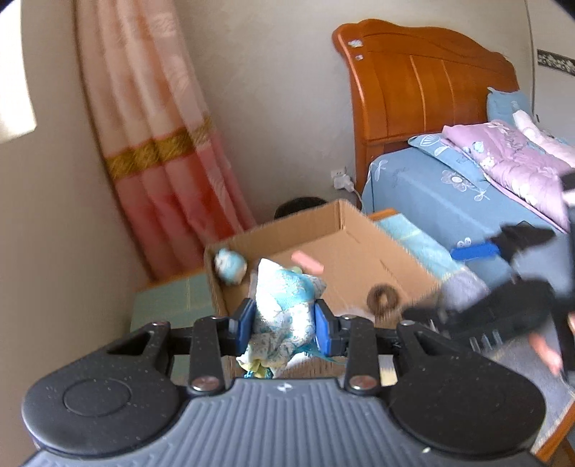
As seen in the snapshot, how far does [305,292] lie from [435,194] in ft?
2.741

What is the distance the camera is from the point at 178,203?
663 mm

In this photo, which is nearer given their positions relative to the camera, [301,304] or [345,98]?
[301,304]

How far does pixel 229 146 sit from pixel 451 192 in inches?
34.20

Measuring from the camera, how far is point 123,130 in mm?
521

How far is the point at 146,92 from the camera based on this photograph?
498 mm

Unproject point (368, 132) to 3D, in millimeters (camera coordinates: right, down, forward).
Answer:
(349, -454, 1013)

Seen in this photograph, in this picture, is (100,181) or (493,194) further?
(493,194)

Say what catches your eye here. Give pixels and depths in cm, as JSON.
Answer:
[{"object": "bunched blue-and-white floral cloth pouch", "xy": [288, 305], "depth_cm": 13.6}]

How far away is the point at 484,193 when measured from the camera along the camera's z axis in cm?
74.5

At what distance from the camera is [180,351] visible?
92 millimetres

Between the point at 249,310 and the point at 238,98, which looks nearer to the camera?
the point at 249,310

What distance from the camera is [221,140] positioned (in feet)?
3.303

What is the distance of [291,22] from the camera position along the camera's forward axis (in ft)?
2.713

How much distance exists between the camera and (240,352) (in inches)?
4.07

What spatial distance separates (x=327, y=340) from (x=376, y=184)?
1086 mm

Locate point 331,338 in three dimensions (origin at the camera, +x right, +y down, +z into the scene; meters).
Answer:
(0.019, 0.039, 0.100)

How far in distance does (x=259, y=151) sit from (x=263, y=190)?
18.7cm
